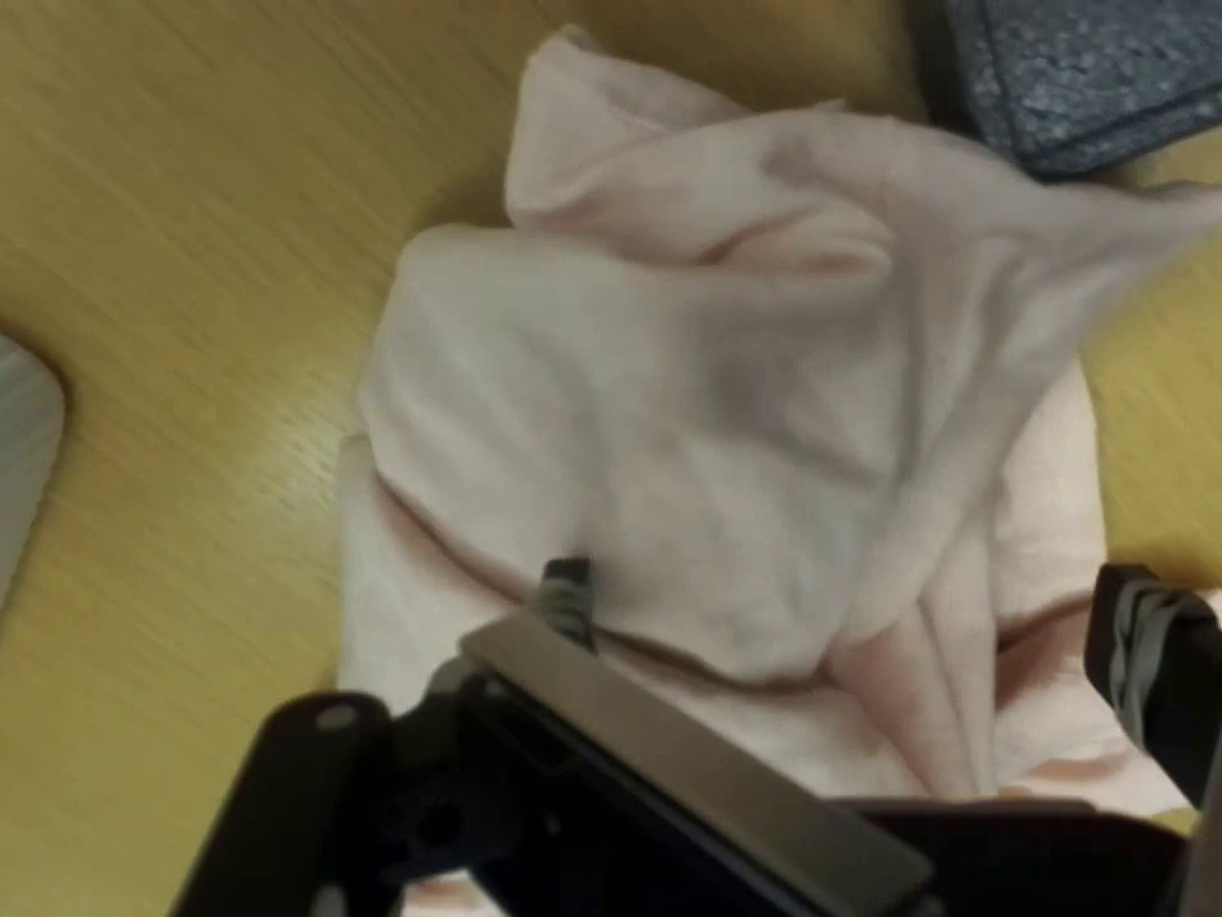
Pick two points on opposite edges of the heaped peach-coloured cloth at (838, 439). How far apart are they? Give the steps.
Actual size ≈ 15.6 cm
Endpoints: (374, 347), (1098, 491)
Size in the image = √((1098 − 374)² + (491 − 347)²) = 738 px
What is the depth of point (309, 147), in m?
0.184
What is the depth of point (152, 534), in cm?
22.9
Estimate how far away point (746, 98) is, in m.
0.177
